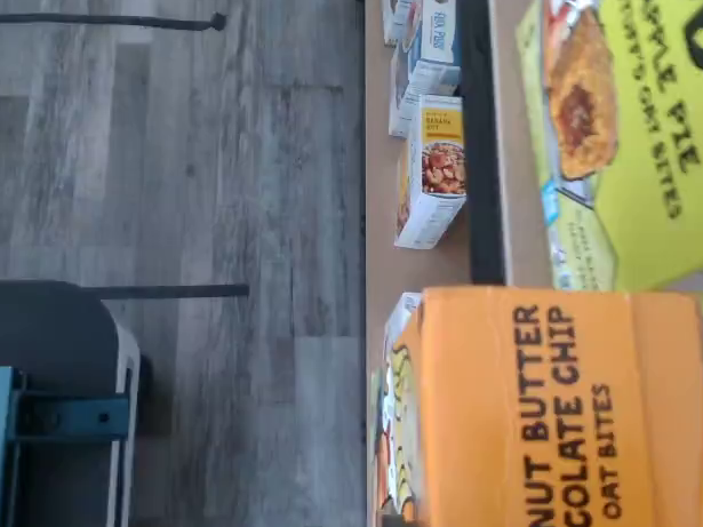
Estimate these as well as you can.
The depth of the point at (548, 185) is 307 mm.
Seen from the camera, of the point at (497, 20) and the point at (173, 302) the further one is the point at (173, 302).
The photo places the point at (204, 129) at a depth of 1108 mm.
Along the camera's viewing axis, the point at (280, 296) is 1033 mm out.
